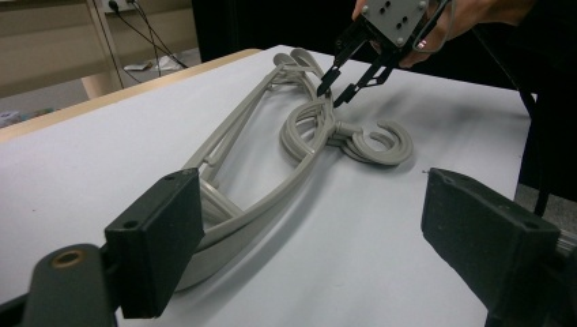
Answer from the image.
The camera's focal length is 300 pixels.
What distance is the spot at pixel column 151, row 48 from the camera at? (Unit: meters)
The depth is 1.589 m.
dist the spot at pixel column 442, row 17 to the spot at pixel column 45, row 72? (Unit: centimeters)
That's roughly 164.4 cm.
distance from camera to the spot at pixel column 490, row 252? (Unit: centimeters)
I'd say 7.2 cm.
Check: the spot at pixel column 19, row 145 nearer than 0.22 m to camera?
nope
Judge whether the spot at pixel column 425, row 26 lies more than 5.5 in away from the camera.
yep
